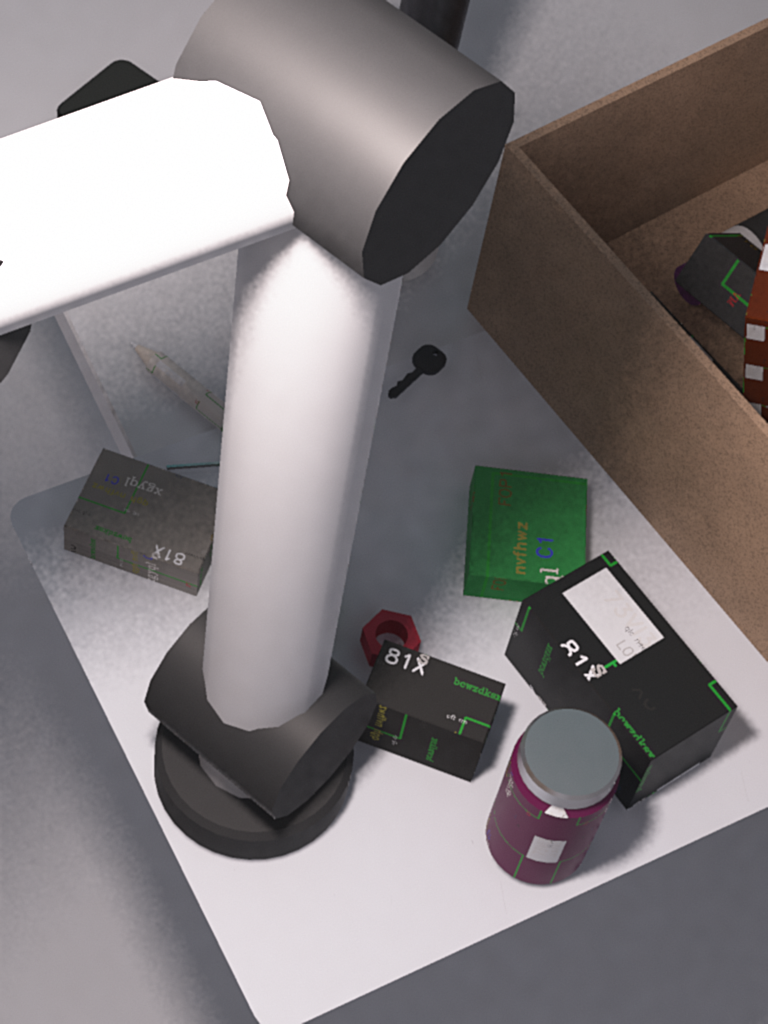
**Question:** How far is the box at (522, 532) from the spot at pixel (640, 201) (m)?
**Answer:** 0.29 m

**Question:** Would you say the nut at (391, 626) sits under 0.9 m away from the camera?
**Answer:** no

**Question:** Could you estimate how far the box at (522, 532) is from the camera (m)?
**Answer:** 1.39 m

**Question:** How much distance separates the camera from the spot at pixel (615, 381) (m)?
**Answer:** 1.39 m

**Question:** Let me know the depth of the spot at pixel (157, 336). Use m.
**Answer:** 1.48 m

